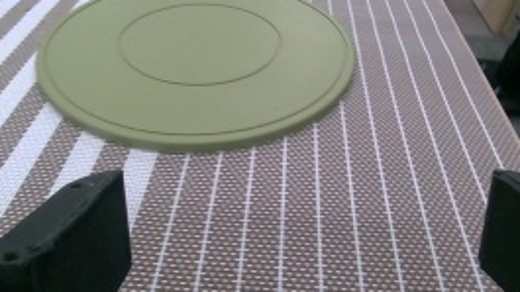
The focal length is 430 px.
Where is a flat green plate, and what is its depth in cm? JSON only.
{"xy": [193, 63], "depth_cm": 21.0}
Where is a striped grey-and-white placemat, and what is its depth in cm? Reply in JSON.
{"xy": [326, 253], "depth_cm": 14.2}
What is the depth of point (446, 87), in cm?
21.5
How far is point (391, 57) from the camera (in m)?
0.233
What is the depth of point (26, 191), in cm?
15.4
